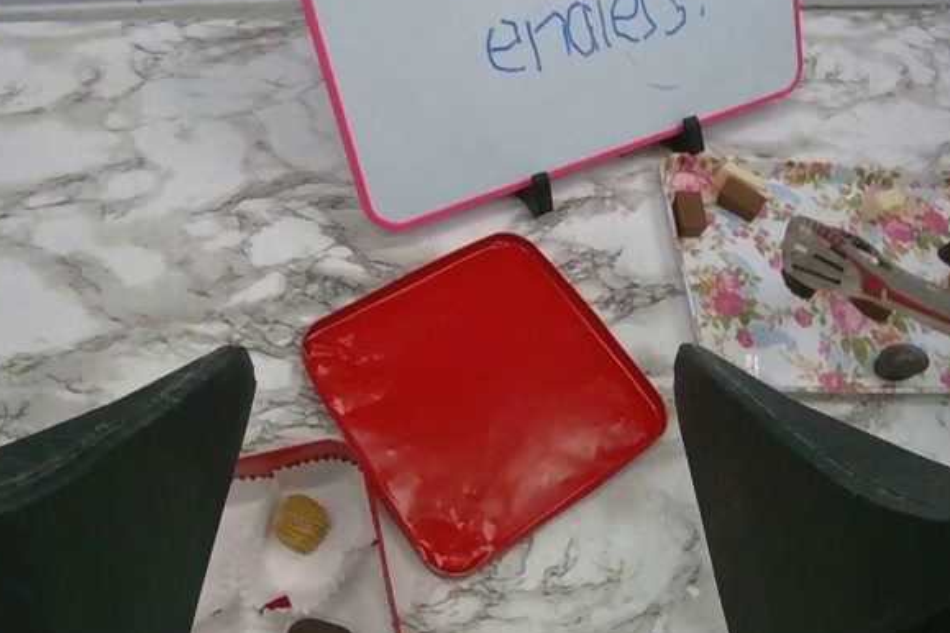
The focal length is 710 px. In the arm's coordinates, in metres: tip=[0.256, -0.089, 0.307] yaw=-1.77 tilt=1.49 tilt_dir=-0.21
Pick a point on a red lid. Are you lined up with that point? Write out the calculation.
Red lid: pixel (496, 405)
Going straight down, the gripper lands at: (403, 617)
Error right in the picture ~ 0.050 m
Error up in the picture ~ 0.124 m
Picture right, in the arm's axes = (cos(yaw), sin(yaw)) = (cos(-1.77), sin(-1.77)) = (-0.198, -0.980)
Picture up, in the arm's axes = (-sin(yaw), cos(yaw)) = (0.980, -0.198)
Move = error right * picture right + error up * picture up = 0.050 * (-0.198, -0.980) + 0.124 * (0.980, -0.198) = (0.112, -0.074) m
New position = tip + move = (0.256, -0.089) + (0.112, -0.074) = (0.368, -0.163) m
Length of the move = sqrt(0.112**2 + (-0.074)**2) = 0.134 m
Lined up (within 0.02 m)? 0.134 >= 0.02, so no
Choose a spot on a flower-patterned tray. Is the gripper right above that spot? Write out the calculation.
Flower-patterned tray: pixel (804, 343)
Going straight down, the gripper lands at: (403, 617)
Error right in the picture ~ 0.278 m
Error up in the picture ~ 0.186 m
Picture right, in the arm's axes = (cos(yaw), sin(yaw)) = (cos(-1.77), sin(-1.77)) = (-0.198, -0.980)
Picture up, in the arm's axes = (-sin(yaw), cos(yaw)) = (0.980, -0.198)
Move = error right * picture right + error up * picture up = 0.278 * (-0.198, -0.980) + 0.186 * (0.980, -0.198) = (0.127, -0.309) m
New position = tip + move = (0.256, -0.089) + (0.127, -0.309) = (0.383, -0.398) m
Length of the move = sqrt(0.127**2 + (-0.309)**2) = 0.334 m
Lined up (within 0.02 m)? 0.334 >= 0.02, so no
